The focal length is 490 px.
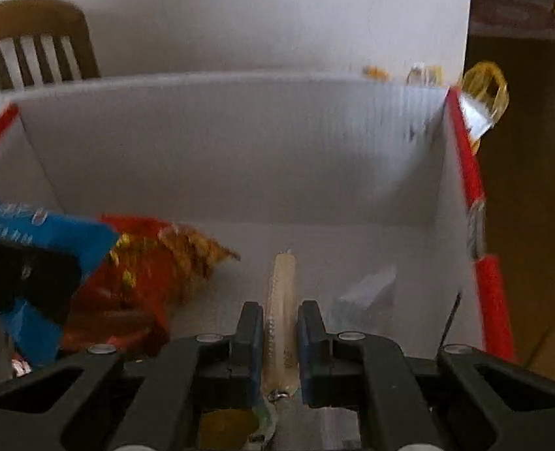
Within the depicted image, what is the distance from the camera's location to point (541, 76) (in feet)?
5.789

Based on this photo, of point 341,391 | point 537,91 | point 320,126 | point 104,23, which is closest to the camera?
point 341,391

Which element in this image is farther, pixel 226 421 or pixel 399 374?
pixel 226 421

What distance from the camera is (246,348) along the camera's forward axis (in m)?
0.097

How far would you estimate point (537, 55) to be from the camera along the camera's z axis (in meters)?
1.882

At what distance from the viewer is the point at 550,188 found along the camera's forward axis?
1.341 meters

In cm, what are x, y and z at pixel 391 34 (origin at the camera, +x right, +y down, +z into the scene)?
(27.2, -45.0, 107.7)

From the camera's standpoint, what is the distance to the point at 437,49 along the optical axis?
1095mm

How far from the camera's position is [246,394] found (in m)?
0.090

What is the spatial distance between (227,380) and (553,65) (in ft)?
7.328

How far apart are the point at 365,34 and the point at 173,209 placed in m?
0.915

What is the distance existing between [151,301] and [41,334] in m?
0.078

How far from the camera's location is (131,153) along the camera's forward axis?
0.995 feet

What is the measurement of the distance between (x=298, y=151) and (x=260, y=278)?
80 mm

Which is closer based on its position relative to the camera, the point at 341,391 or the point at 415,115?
the point at 341,391

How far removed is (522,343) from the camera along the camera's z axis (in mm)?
1032

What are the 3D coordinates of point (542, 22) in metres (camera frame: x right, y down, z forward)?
(1.359, -1.018, 2.070)

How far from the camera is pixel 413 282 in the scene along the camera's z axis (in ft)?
0.926

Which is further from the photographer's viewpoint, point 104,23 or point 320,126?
point 104,23

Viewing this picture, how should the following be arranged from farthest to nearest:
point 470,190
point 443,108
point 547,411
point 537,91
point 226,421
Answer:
point 537,91, point 443,108, point 226,421, point 470,190, point 547,411

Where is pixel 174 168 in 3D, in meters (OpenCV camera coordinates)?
(-0.066, -0.036, 0.307)

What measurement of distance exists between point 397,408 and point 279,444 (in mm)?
176

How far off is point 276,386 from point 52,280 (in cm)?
9.3
